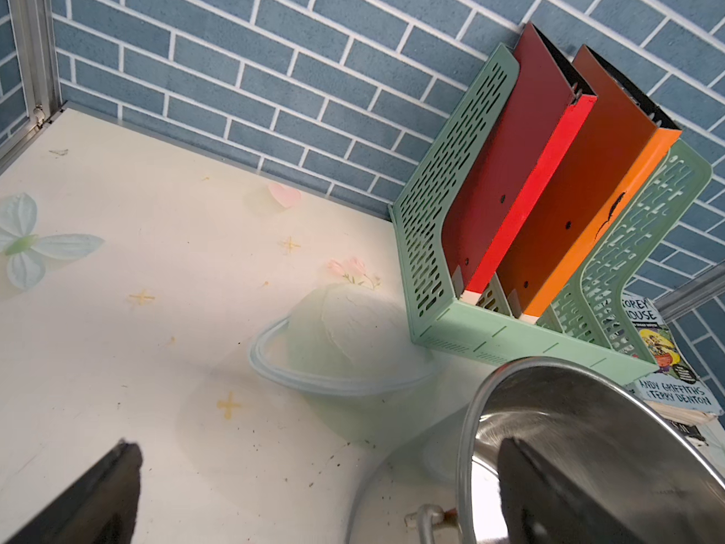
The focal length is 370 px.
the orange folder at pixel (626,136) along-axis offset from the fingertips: 26.5 cm
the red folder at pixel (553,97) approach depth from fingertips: 27.4 cm
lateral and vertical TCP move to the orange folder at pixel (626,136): Right 27.1 cm and up 1.5 cm
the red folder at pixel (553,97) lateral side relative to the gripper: Right
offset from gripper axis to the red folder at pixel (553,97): Right 20.3 cm and up 4.5 cm
